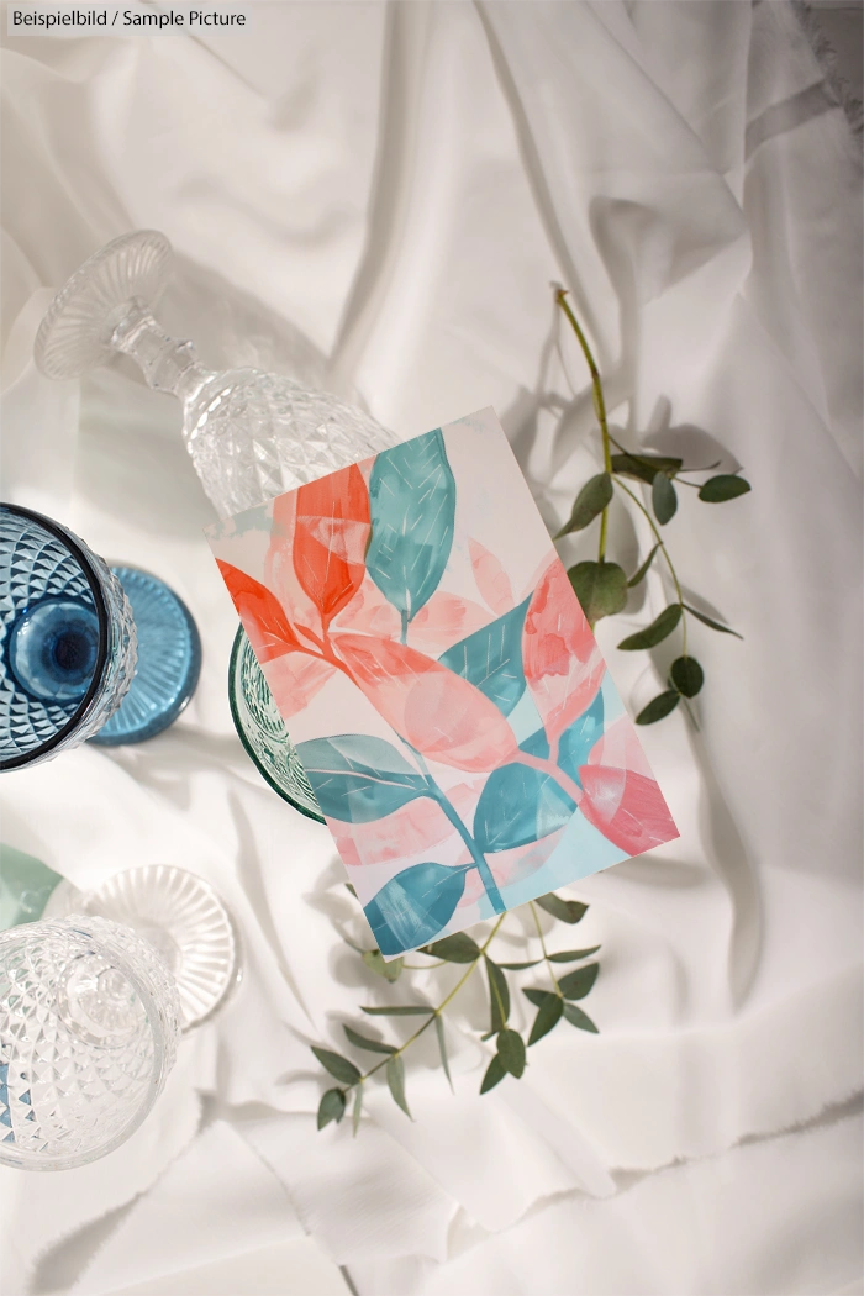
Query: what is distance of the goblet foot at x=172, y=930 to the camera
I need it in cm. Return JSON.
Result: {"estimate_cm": 42.7}
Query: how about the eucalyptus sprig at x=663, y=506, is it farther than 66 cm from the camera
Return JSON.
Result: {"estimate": false}
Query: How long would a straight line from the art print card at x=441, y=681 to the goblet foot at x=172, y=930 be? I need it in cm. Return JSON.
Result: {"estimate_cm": 19.9}
